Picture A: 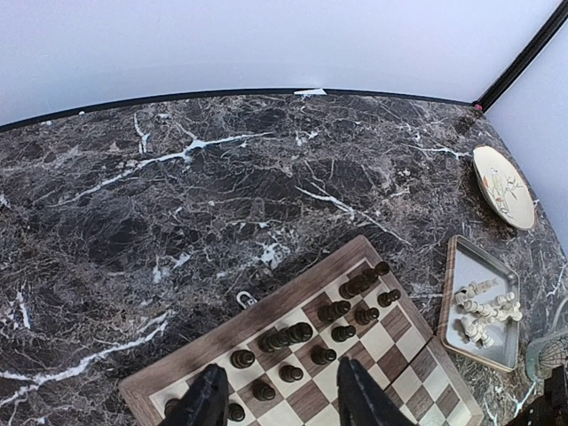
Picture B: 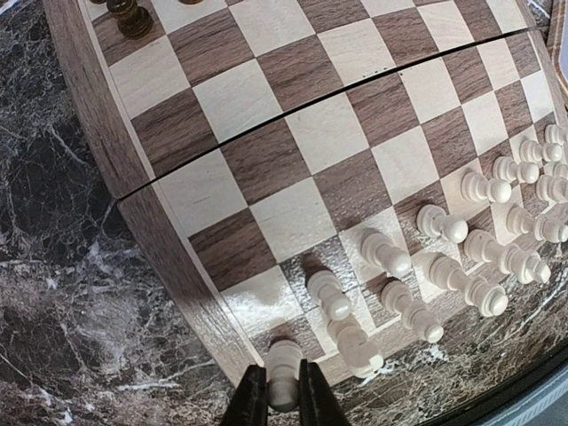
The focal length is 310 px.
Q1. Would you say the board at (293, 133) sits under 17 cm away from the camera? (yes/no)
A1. Yes.

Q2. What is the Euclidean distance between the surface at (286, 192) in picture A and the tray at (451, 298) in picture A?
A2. About 25.0 cm.

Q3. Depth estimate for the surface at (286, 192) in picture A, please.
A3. About 36.0 cm.

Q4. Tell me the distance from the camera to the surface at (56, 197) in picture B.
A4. About 14.5 cm.

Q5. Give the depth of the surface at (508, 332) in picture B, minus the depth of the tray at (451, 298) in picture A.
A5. -13.5 cm.

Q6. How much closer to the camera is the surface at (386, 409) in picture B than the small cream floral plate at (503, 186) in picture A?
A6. 30.6 cm.

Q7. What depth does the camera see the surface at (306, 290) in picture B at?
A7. About 14.2 cm.

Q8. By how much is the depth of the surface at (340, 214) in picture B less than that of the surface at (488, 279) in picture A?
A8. 25.1 cm.

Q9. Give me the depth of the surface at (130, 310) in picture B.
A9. About 16.0 cm.

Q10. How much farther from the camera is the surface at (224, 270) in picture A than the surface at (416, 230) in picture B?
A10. 15.3 cm.

